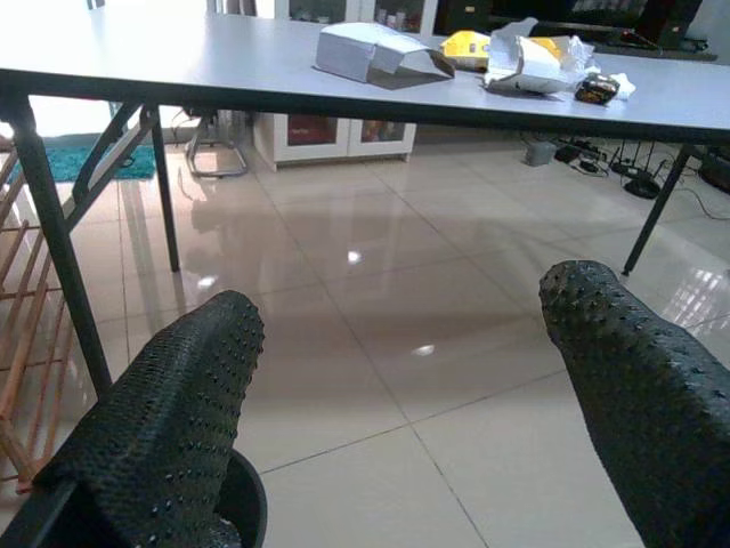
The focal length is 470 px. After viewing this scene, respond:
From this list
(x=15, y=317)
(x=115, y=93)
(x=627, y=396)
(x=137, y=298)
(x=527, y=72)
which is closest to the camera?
(x=627, y=396)

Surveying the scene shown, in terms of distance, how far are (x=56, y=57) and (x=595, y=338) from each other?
73.7 cm

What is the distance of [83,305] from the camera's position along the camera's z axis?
29.42 inches

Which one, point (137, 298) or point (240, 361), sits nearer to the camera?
point (240, 361)

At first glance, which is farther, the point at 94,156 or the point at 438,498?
the point at 438,498

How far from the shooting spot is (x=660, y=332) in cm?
7.2

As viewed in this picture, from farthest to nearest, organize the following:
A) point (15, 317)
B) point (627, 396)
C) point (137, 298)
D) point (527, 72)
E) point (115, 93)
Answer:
1. point (137, 298)
2. point (15, 317)
3. point (527, 72)
4. point (115, 93)
5. point (627, 396)

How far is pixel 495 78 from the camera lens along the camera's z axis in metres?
0.680

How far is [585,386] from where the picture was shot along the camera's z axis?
8.3 centimetres

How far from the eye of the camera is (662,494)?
6.4 cm

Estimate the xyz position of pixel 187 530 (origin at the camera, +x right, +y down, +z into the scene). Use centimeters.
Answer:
(-2.6, 3.5, 6.4)

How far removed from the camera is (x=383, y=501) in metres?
0.891

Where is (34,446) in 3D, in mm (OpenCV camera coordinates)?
(-617, 307, 837)

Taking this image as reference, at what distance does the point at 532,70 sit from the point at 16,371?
0.888 m

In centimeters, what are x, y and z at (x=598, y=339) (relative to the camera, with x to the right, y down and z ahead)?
(3.9, 1.1, 8.1)

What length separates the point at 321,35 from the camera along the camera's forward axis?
2.116 ft

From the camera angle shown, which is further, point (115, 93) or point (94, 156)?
point (94, 156)

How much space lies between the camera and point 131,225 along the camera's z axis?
1493 millimetres

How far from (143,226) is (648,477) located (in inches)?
64.62

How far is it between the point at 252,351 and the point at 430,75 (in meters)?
0.703

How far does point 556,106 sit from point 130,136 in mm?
790

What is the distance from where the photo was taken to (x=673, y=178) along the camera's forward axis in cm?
143.5

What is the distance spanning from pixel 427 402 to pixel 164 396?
1.070 metres
